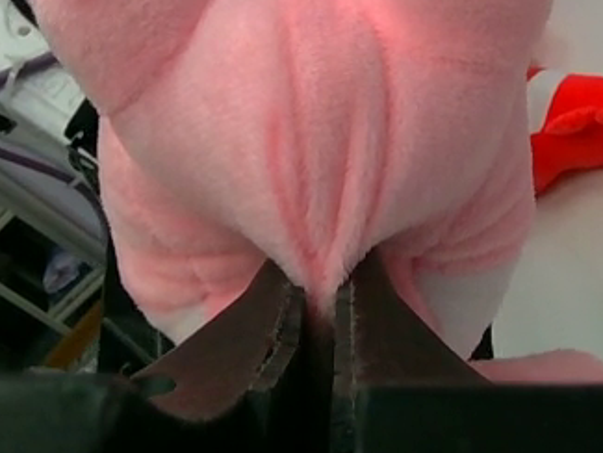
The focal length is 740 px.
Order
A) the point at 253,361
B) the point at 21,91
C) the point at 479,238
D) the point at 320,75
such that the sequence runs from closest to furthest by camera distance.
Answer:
the point at 253,361, the point at 320,75, the point at 479,238, the point at 21,91

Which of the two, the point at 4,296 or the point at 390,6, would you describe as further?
the point at 4,296

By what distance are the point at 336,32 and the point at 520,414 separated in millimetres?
90

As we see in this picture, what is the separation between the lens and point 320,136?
112 mm

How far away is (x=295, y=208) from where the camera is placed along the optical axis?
0.373ft

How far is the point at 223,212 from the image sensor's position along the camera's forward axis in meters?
0.120

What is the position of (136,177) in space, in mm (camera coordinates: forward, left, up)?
(132, 29, 9)

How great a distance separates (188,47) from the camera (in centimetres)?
11.6

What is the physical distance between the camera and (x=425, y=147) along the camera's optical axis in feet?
0.378

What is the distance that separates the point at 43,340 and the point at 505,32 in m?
2.970

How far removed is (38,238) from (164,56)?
9.480 ft

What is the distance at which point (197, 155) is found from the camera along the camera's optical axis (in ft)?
0.382

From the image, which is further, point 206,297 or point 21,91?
point 21,91

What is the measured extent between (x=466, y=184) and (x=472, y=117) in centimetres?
1.3

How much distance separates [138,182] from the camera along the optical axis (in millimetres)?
132

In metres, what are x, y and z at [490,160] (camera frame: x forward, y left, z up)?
(0.127, -0.033, 0.012)

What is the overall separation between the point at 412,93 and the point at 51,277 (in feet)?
9.213

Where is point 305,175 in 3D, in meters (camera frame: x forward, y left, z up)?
(0.114, -0.001, 0.008)

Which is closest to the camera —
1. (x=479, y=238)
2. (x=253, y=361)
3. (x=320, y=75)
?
(x=253, y=361)

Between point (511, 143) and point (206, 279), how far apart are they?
62 millimetres

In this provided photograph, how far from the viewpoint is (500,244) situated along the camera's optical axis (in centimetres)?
14.2

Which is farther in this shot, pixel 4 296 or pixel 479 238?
pixel 4 296

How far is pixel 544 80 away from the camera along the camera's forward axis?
21.29 inches
